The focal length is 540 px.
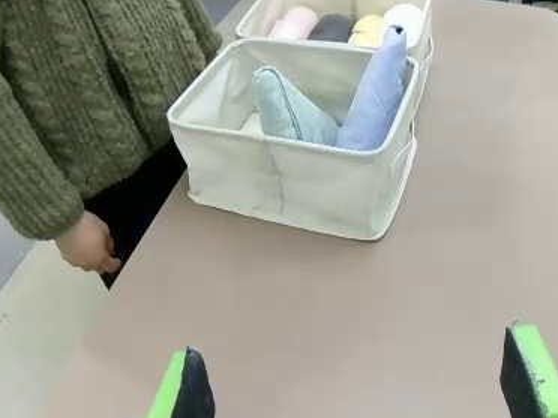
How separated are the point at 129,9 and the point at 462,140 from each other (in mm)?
512

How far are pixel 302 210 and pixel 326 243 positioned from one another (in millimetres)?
51

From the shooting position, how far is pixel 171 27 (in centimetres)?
75.0

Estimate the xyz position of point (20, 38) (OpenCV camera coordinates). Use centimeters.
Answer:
(-31.1, -20.2, 58.0)

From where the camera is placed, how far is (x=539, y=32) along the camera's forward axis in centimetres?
99.0

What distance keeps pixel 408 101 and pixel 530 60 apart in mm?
448

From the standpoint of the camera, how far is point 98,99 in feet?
2.173

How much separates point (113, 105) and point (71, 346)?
116.0 centimetres

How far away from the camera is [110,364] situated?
1.896 feet

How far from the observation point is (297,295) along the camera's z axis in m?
0.622

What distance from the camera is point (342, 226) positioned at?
0.666 m

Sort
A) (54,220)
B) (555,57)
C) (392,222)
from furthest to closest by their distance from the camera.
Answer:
(555,57) → (392,222) → (54,220)

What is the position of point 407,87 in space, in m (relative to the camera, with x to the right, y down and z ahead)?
(0.166, -0.158, 0.682)

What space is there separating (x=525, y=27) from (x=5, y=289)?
5.974ft

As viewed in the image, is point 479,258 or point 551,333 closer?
point 551,333

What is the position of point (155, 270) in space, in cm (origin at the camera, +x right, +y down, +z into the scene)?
(-15.5, 7.7, 66.7)

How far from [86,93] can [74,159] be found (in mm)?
92

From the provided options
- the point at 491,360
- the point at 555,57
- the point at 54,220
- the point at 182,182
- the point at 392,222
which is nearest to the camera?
the point at 491,360

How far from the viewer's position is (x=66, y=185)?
62.9 cm

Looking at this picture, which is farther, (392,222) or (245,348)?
(392,222)

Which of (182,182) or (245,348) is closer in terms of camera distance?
(245,348)

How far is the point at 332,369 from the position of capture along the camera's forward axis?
55.1cm

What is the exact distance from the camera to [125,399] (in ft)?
1.793
